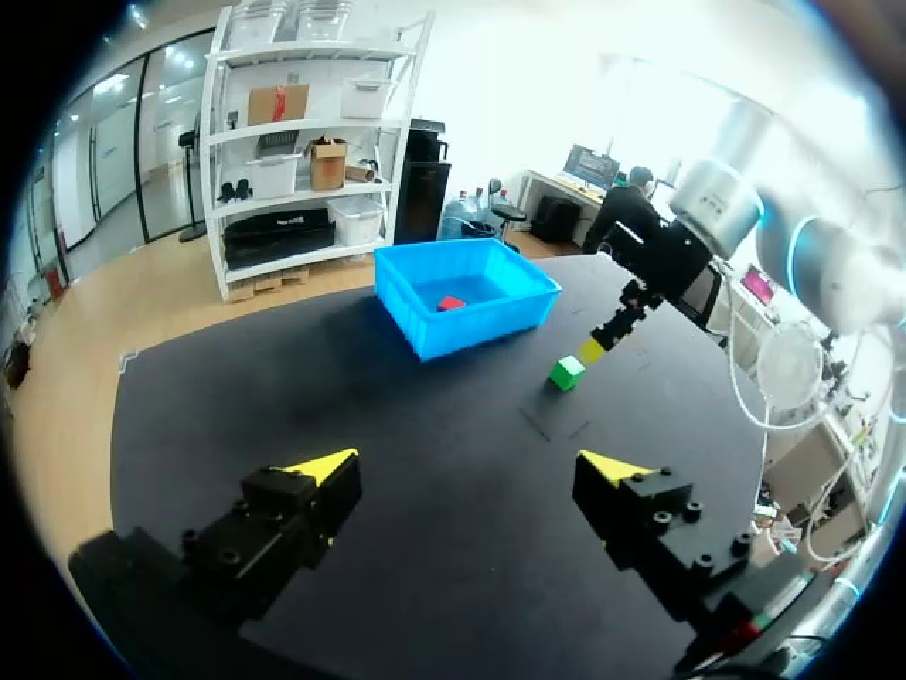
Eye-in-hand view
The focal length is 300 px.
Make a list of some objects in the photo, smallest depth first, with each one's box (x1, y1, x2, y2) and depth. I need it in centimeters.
- green cube: [549, 356, 585, 391], 35.0 cm
- blue plastic bin: [374, 239, 561, 361], 50.0 cm
- brown cardboard box: [306, 136, 347, 190], 110.9 cm
- white metal shelf: [212, 177, 394, 218], 118.4 cm
- black bag: [224, 208, 336, 268], 125.5 cm
- clear plastic storage box: [327, 196, 384, 245], 152.0 cm
- white metal shelf: [225, 238, 385, 283], 158.2 cm
- computer monitor: [563, 144, 619, 190], 220.1 cm
- white desk: [517, 170, 604, 246], 252.4 cm

